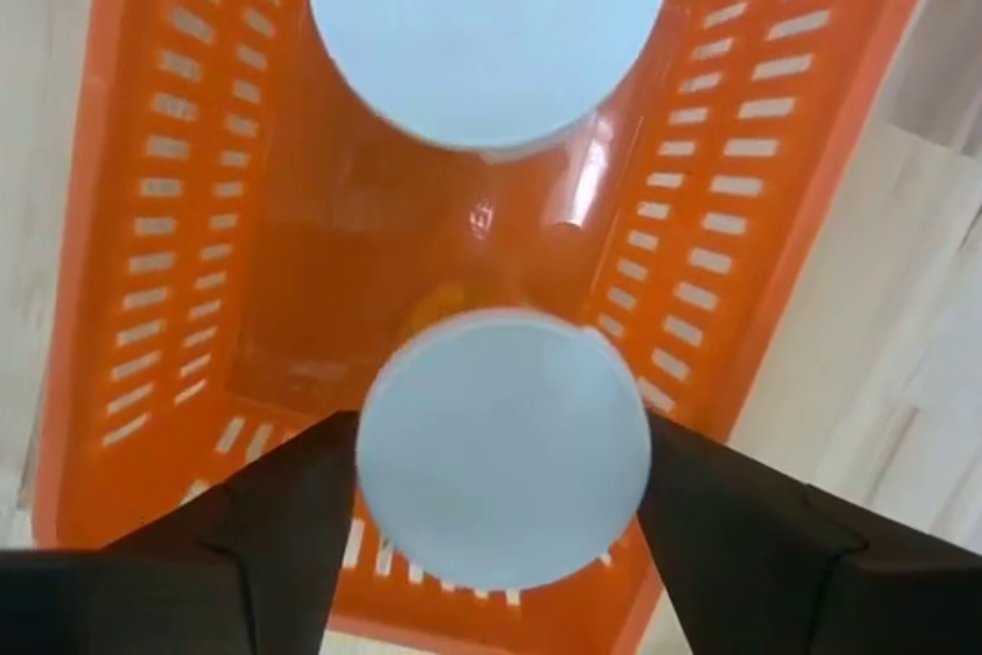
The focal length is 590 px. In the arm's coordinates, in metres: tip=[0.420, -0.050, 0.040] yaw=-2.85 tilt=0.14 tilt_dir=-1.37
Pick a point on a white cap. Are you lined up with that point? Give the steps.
White cap: pixel (504, 426)
Where the gripper would land: (492, 432)
Error right in the picture ≈ -0.001 m
Error up in the picture ≈ 0.010 m
Picture right, in the arm's axes = (cos(yaw), sin(yaw)) = (cos(-2.85), sin(-2.85)) = (-0.958, -0.287)
Picture up, in the arm's axes = (-sin(yaw), cos(yaw)) = (0.287, -0.958)
Move = error right · picture right + error up · picture up = -0.001 · (-0.958, -0.287) + 0.010 · (0.287, -0.958) = (0.004, -0.009) m
Goal = tip + move = (0.420, -0.050) + (0.004, -0.009) = (0.424, -0.059) m
Distance to move = √(0.004² + (-0.009)²) = 0.010 m
Lined up (within 0.02 m)? 0.010 < 0.02, so yes
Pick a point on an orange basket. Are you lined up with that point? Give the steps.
Orange basket: pixel (282, 235)
Where the gripper would land: (492, 432)
Error right in the picture ≈ -0.048 m
Error up in the picture ≈ 0.033 m
Picture right, in the arm's axes = (cos(yaw), sin(yaw)) = (cos(-2.85), sin(-2.85)) = (-0.958, -0.287)
Picture up, in the arm's axes = (-sin(yaw), cos(yaw)) = (0.287, -0.958)
Move = error right · picture right + error up · picture up = -0.048 · (-0.958, -0.287) + 0.033 · (0.287, -0.958) = (0.055, -0.018) m
Goal = tip + move = (0.420, -0.050) + (0.055, -0.018) = (0.475, -0.068) m
Distance to move = √(0.055² + (-0.018)²) = 0.058 m
Lined up (within 0.02 m)? 0.058 ≥ 0.02, so no
